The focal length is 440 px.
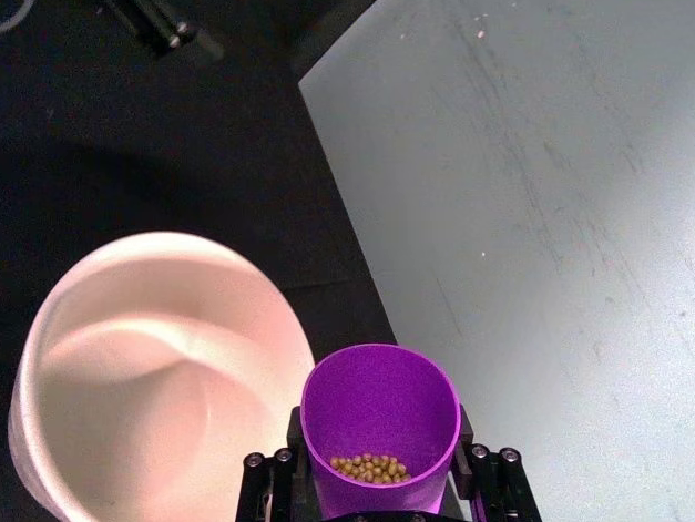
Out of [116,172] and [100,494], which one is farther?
[116,172]

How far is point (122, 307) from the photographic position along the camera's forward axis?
215 millimetres

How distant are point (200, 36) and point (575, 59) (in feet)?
1.917

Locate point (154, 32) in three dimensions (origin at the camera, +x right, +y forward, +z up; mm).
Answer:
(-97, 216, 114)

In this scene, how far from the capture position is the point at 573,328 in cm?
63.1

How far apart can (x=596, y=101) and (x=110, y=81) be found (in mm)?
606

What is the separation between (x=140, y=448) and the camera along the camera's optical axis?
21.0cm

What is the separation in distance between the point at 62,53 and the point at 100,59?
2.6 centimetres

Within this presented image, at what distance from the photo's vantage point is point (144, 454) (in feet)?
0.690

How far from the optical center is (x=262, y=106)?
0.440m

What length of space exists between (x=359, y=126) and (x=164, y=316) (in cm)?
65.6

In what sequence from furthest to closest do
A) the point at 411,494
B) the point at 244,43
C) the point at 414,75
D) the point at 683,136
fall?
the point at 414,75
the point at 683,136
the point at 244,43
the point at 411,494

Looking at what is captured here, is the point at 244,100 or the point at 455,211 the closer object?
the point at 244,100

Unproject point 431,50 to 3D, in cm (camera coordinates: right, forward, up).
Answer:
(14.2, 73.4, 35.6)

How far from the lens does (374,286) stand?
465mm

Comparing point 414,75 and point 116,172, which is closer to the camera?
point 116,172

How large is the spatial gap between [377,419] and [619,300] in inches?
22.14

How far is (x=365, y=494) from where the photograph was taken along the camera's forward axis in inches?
5.01

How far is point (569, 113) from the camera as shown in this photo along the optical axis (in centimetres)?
62.6

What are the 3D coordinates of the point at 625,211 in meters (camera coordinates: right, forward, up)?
(0.380, 0.592, 0.068)

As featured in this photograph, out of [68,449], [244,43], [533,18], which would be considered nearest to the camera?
[68,449]

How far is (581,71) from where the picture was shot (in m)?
0.616

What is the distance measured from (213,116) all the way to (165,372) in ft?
0.773
